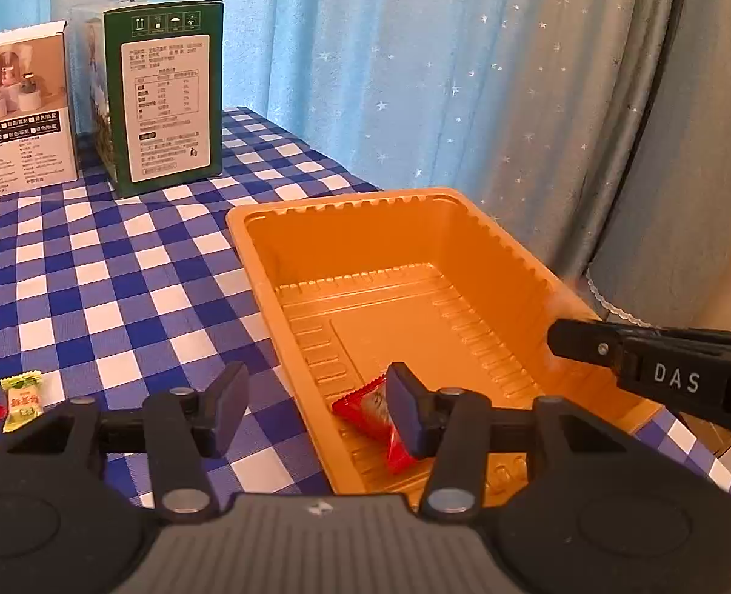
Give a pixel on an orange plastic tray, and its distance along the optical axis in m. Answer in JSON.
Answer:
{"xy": [392, 236], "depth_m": 0.389}

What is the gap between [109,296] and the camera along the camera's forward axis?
0.317 metres

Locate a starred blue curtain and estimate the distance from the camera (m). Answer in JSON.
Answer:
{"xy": [392, 30], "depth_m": 0.741}

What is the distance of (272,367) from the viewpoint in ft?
0.985

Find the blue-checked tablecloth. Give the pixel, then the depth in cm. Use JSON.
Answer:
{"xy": [46, 272], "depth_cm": 31.7}

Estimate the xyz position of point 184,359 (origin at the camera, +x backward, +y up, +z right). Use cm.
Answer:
(-28.9, -4.4, -12.2)

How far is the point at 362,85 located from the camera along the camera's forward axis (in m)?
0.810

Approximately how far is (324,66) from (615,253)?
0.897 m

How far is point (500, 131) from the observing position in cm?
105.0

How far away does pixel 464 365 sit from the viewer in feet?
1.084

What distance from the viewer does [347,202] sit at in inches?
14.11

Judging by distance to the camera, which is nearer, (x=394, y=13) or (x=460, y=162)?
(x=394, y=13)

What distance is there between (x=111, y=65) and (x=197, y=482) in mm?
420

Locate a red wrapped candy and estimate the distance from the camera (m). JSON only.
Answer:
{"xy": [366, 410], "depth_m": 0.259}

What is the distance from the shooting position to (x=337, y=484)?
0.178 meters

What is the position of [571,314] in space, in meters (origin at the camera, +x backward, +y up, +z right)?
(-0.300, -0.015, 0.147)

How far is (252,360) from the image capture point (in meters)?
0.302

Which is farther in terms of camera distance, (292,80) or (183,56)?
(292,80)

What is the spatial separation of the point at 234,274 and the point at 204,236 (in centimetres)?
5.9

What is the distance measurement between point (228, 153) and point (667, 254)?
3.418ft

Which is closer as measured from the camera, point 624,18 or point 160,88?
point 160,88

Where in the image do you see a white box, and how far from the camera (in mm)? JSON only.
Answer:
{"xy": [19, 111], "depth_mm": 356}

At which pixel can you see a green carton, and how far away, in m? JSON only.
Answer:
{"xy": [165, 96], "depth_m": 0.390}
